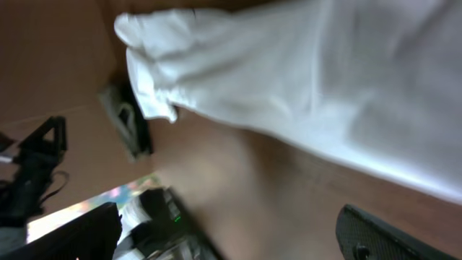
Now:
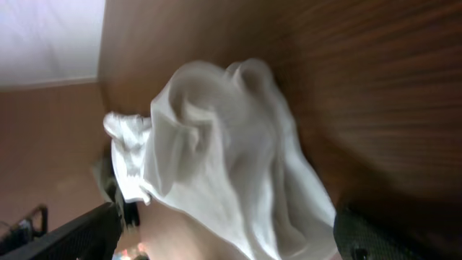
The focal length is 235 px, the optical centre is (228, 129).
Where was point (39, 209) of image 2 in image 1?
[60, 123]
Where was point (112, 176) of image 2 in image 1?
[124, 101]
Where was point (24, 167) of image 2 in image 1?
[32, 93]
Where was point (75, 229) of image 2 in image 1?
on the gripper
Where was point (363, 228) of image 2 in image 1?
on the gripper
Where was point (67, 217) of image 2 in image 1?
[81, 144]
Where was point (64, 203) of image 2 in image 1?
[77, 130]
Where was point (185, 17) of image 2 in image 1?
out of view
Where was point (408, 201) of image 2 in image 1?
out of view
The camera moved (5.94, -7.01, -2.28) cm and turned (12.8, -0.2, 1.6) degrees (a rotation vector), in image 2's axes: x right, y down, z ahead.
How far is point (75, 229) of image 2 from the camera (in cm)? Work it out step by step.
In image 1: it moves with the camera, so can't triangulate
Depth ≈ 6.9 cm
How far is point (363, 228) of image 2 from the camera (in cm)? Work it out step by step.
In image 1: it moves with the camera, so can't triangulate
Depth ≈ 7.8 cm
